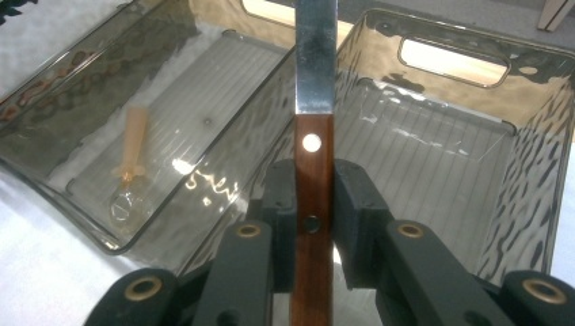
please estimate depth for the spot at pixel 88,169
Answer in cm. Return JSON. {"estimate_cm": 28.2}
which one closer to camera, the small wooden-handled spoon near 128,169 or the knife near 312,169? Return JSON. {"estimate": "knife"}
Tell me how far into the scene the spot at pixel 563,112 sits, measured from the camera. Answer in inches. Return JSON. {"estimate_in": 7.5}
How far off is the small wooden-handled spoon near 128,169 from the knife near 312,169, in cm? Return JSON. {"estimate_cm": 22.5}
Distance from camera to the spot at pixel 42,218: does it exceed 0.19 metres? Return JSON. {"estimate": true}
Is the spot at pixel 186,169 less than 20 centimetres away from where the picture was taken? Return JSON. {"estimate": false}
